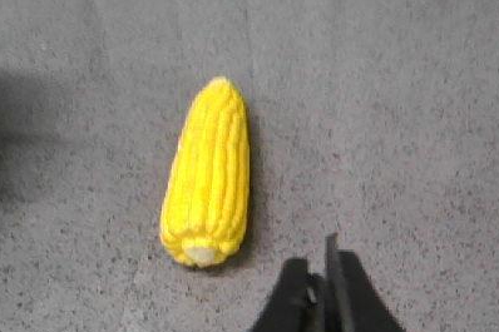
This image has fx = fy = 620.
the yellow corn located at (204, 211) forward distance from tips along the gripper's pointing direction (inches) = 8.7
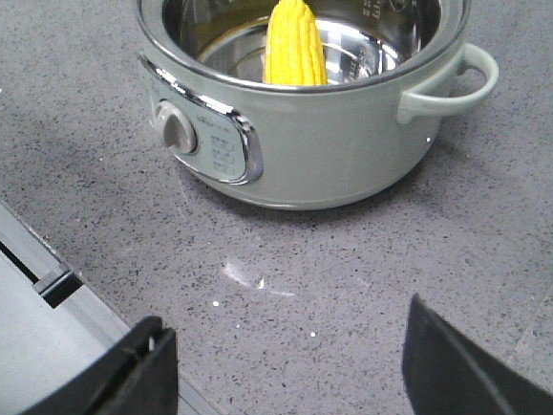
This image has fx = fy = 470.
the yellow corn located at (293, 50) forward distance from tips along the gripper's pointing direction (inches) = 11.4
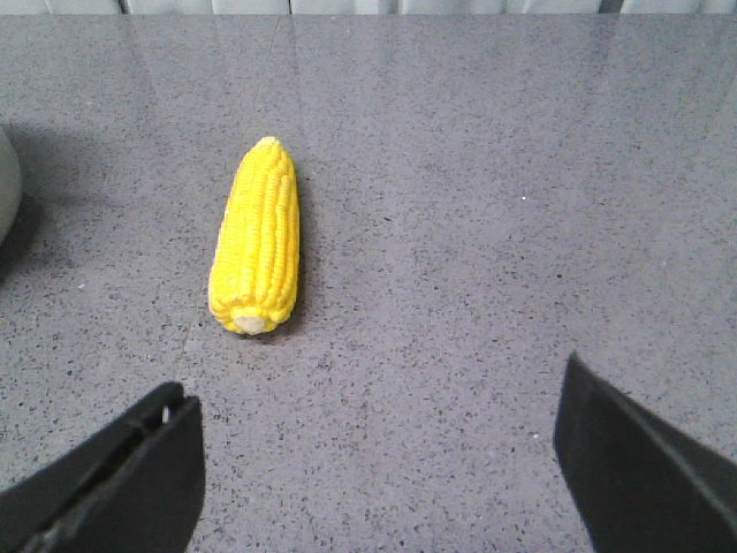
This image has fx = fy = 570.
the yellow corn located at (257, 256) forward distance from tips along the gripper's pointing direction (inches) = 8.4
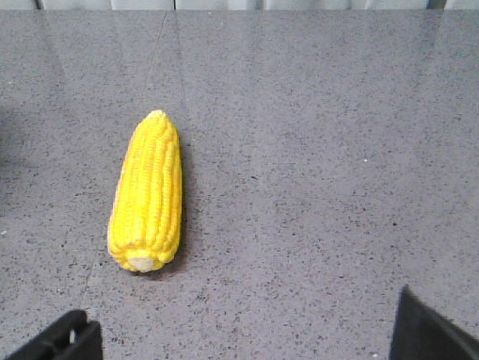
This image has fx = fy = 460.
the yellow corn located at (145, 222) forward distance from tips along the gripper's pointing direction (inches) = 7.9
